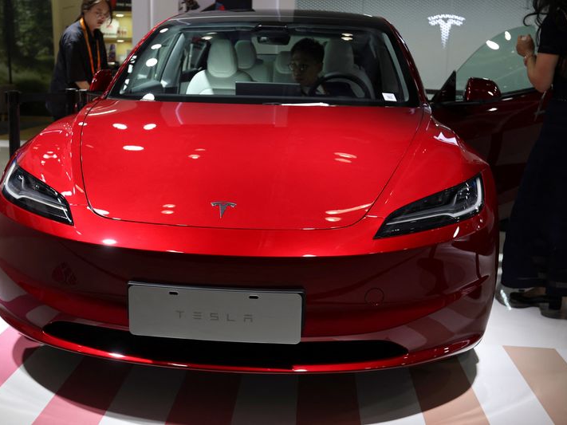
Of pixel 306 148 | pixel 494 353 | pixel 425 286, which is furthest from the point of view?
pixel 494 353

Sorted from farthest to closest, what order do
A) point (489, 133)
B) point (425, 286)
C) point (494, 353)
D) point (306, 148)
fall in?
point (489, 133) → point (494, 353) → point (306, 148) → point (425, 286)

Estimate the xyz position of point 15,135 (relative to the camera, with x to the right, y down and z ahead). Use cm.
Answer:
(-147, -43, 388)

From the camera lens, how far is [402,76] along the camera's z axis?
258 cm

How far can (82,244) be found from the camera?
62.1 inches

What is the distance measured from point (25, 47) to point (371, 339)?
34.3 feet

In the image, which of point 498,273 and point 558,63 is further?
point 498,273

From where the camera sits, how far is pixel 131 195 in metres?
1.69

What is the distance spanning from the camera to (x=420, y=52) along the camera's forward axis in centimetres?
677

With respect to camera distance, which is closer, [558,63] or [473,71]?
[558,63]

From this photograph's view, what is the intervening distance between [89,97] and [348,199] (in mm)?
1464

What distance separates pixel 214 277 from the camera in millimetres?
1528

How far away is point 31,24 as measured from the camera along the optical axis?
10.7 metres

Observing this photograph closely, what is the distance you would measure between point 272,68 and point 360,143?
33.3 inches

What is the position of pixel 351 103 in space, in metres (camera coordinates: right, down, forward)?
(0.23, -0.37, 2.39)

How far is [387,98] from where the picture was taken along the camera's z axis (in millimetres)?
2448

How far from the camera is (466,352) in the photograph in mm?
2255

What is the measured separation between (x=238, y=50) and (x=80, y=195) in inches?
48.6

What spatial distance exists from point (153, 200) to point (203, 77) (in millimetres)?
1082

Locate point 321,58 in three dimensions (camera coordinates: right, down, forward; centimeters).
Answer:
(14, -56, 257)

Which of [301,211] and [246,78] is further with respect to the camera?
[246,78]

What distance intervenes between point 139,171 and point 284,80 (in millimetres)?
906

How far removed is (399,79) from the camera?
257 centimetres
